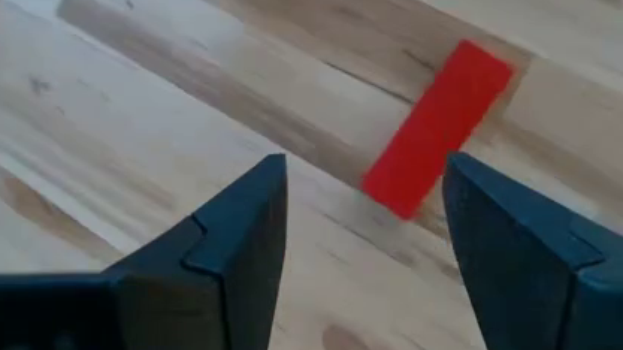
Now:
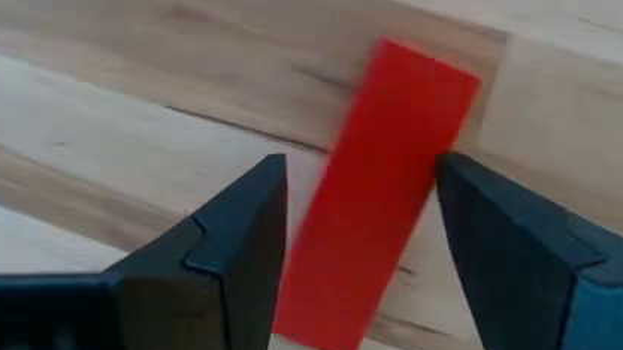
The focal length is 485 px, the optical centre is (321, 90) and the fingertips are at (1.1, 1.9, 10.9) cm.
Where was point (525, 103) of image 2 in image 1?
[537, 96]
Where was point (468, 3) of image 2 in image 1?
[512, 32]
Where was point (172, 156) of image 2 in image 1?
[321, 92]
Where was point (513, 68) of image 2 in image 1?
[533, 74]
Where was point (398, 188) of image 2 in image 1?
[449, 133]
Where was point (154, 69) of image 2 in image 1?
[322, 40]
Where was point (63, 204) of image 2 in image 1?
[248, 110]
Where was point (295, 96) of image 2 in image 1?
[402, 69]
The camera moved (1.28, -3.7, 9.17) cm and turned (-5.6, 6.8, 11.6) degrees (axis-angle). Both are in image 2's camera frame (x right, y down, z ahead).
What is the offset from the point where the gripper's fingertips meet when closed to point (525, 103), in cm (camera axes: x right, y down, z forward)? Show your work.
In image 1: (537, 96)
Lens distortion: small
Without the rotation = (537, 96) rotated by (5.6, -6.8, -11.6) degrees = (465, 13)
Disparity in y = 13 - 103 = -90 px
Pixels from centre = 13 - 90 = -77 px
Depth = (focal length × move down - pixels from centre × move ahead) / disparity = (485 × (-3.7) - (-77) × 9.17) / (-90) = (-1794.5 - (-706.09)) / (-90) = -1088.41 / (-90) = 12.1 cm
Right of the camera = (x - centre x) × depth / focal length = (525 - 321) × 12.1 / 485 = 5.1 cm
Down from the camera = (y - centre y) × depth / focal length = (103 - 90) × 12.1 / 485 = 0.3 cm
Offset = (right, down, depth) - fingertips = (5.1, 0.3, 12.1) - (1.1, 1.9, 10.9) = (4.0, -1.6, 1.2) cm
Between the fingers? no
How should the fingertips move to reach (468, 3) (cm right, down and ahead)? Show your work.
In image 1: (512, 32)
Lens distortion: small
Without the rotation = (512, 32) rotated by (5.6, -6.8, -11.6) degrees = (432, -45)
Disparity in y = -45 - 3 = -48 px
Pixels from centre = -45 - 90 = -135 px
Depth = (focal length × move down - pixels from centre × move ahead) / disparity = (485 × (-3.7) - (-135) × 9.17) / (-48) = (-1794.5 - (-1237.95)) / (-48) = -556.55 / (-48) = 11.6 cm
Right of the camera = (x - centre x) × depth / focal length = (468 - 321) × 11.6 / 485 = 3.5 cm
Down from the camera = (y - centre y) × depth / focal length = (3 - 90) × 11.6 / 485 = -2.1 cm
Offset = (right, down, depth) - fingertips = (3.5, -2.1, 11.6) - (1.1, 1.9, 10.9) = (2.4, -4.0, 0.7) cm
Between the fingers? no
